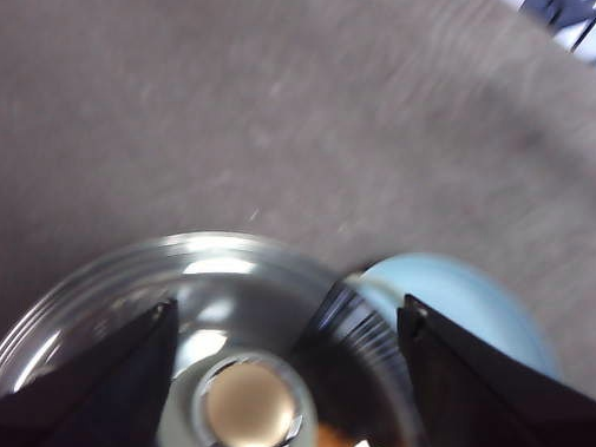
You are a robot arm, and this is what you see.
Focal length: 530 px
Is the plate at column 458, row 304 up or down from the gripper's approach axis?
down

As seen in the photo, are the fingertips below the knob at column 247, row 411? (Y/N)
N

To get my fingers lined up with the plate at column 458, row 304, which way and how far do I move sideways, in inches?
right by 6.4 inches

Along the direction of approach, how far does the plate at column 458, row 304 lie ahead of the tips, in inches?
13.1 inches

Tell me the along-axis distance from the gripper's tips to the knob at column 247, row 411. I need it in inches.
2.5 inches

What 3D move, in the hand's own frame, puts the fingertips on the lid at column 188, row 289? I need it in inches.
left by 2.6 inches; down by 4.1 inches; forward by 7.7 inches

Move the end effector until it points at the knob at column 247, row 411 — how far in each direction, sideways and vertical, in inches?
left by 0.7 inches; down by 3.4 inches

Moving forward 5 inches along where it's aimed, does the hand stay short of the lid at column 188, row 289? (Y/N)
Y

